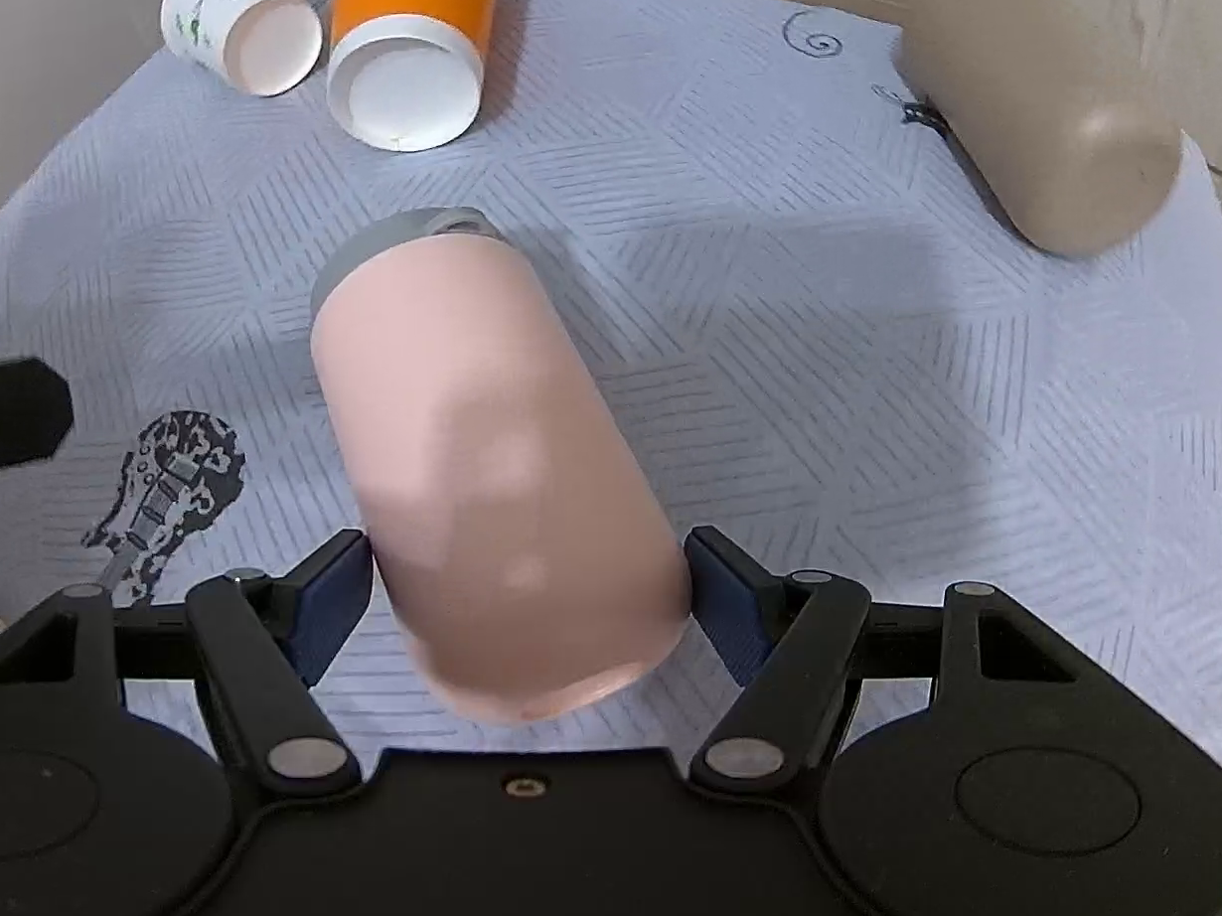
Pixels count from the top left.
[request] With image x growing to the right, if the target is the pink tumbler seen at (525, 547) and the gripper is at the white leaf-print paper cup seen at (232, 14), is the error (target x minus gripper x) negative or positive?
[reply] positive
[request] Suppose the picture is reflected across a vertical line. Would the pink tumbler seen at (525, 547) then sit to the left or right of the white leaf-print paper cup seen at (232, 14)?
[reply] left
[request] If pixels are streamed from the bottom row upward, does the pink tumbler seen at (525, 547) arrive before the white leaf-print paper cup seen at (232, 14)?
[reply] yes
